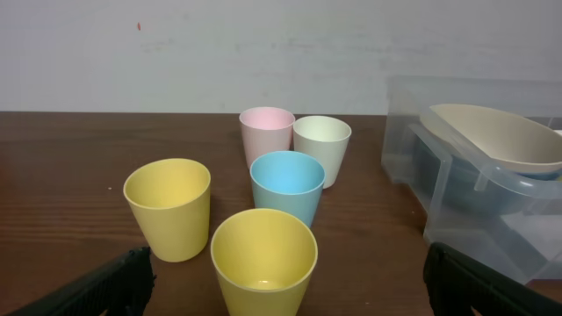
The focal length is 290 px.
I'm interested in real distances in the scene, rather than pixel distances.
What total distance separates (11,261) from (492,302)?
0.391 m

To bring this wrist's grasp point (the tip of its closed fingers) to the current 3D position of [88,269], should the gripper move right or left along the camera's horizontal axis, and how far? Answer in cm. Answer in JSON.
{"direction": "left", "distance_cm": 19.0}

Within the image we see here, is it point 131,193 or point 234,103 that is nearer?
point 131,193

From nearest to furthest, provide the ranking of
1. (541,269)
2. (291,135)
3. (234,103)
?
(541,269)
(291,135)
(234,103)

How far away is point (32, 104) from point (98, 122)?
0.495 ft

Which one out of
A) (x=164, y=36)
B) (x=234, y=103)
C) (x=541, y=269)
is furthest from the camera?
(x=234, y=103)

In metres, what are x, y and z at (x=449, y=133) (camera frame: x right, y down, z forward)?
(0.158, -0.024, 0.271)

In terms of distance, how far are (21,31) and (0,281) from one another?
0.452m

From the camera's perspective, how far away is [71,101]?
0.563m

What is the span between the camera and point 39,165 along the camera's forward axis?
16.46 inches

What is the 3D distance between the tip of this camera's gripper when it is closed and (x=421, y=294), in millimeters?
43

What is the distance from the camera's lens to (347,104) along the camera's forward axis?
0.602 metres

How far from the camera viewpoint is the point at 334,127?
15.46 inches

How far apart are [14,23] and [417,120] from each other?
0.664 m

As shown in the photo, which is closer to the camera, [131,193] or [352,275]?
[131,193]

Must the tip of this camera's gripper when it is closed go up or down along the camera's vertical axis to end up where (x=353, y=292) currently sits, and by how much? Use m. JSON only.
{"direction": "down", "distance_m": 0.093}

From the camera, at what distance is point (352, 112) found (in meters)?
0.613

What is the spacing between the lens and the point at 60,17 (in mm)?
485

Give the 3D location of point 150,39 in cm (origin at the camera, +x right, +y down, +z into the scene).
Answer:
(-24.1, -21.5, 51.2)

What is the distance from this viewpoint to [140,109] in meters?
0.582

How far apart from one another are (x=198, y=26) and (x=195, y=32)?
0.011 meters

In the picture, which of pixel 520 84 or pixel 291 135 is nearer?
pixel 291 135

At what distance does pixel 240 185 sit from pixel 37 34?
46.3 centimetres

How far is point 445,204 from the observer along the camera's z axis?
290mm

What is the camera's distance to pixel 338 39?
530 millimetres

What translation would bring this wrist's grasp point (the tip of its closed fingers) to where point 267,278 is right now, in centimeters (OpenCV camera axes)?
(-1.4, 7.8, 17.0)

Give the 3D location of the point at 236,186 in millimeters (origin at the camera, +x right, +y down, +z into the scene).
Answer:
(-65, 38, 396)
